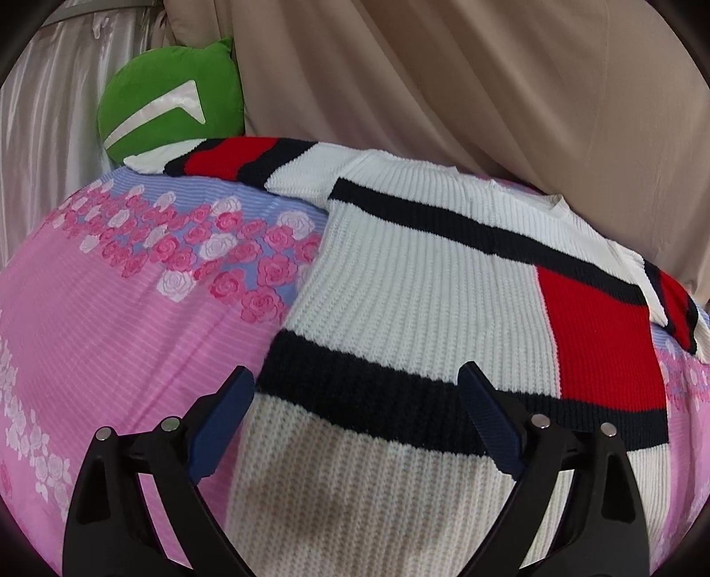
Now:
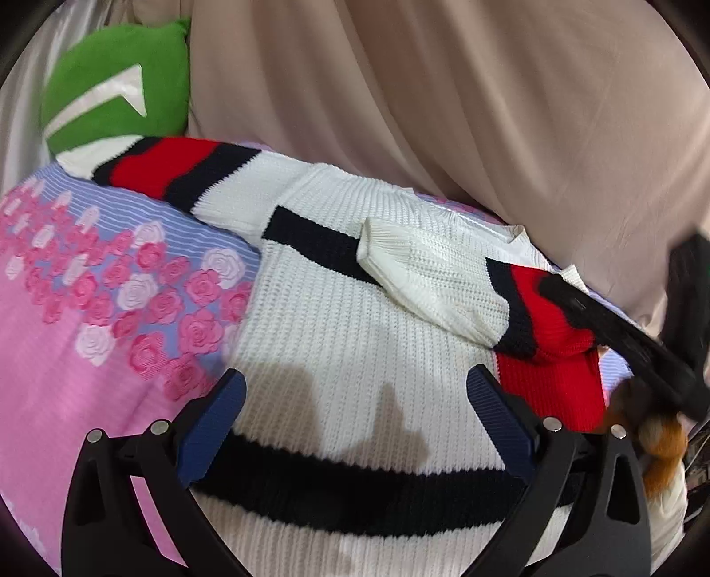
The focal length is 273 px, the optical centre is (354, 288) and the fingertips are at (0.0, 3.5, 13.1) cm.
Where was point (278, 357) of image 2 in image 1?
[344, 286]
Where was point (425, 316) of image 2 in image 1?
[475, 259]
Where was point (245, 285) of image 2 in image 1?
[315, 236]
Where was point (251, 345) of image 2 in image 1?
[321, 276]
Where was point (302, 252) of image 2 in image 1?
[364, 208]
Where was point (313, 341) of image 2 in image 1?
[376, 273]
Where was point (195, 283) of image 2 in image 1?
[272, 234]
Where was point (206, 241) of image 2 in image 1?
[278, 207]
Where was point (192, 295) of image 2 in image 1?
[269, 243]
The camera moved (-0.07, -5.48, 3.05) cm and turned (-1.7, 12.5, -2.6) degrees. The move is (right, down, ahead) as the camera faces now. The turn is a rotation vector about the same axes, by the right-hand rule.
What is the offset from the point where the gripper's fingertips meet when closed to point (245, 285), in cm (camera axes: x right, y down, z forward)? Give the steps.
In image 1: (315, 236)
Lens distortion: small
Without the rotation = (315, 236) rotated by (1.7, -12.5, 2.6) degrees = (254, 221)
Disparity in y = 221 - 285 = -64 px
Pixels from centre = 221 - 288 = -67 px
Depth = (focal length * move down - pixels from centre * move ahead) / disparity = (273 * (-5.48) - (-67) * 3.05) / (-64) = (-1496.04 - (-204.35)) / (-64) = -1291.69 / (-64) = 20.2 cm
Right of the camera ~ -8.6 cm
Down from the camera ~ -0.2 cm
From the fingertips = (right, down, depth) - fingertips = (-8.6, -0.2, 20.2) - (0.0, 3.5, 13.1) = (-8.6, -3.7, 7.1) cm
Is that point where the fingertips would close? no
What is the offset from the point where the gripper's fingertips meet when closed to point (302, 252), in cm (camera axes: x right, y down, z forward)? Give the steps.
In image 1: (364, 208)
Lens distortion: small
Without the rotation = (364, 208) rotated by (1.7, -12.5, 2.6) degrees = (308, 197)
Disparity in y = 197 - 252 = -55 px
Pixels from centre = 197 - 288 = -91 px
Depth = (focal length * move down - pixels from centre * move ahead) / disparity = (273 * (-5.48) - (-91) * 3.05) / (-55) = (-1496.04 - (-277.55)) / (-55) = -1218.49 / (-55) = 22.2 cm
Right of the camera = (x - centre x) * depth / focal length = (302 - 354) * 22.2 / 273 = -4.2 cm
Down from the camera = (y - centre y) * depth / focal length = (252 - 288) * 22.2 / 273 = -2.9 cm
From the fingertips = (right, down, depth) - fingertips = (-4.2, -2.9, 22.2) - (0.0, 3.5, 13.1) = (-4.2, -6.4, 9.1) cm
Is that point where the fingertips would close? no
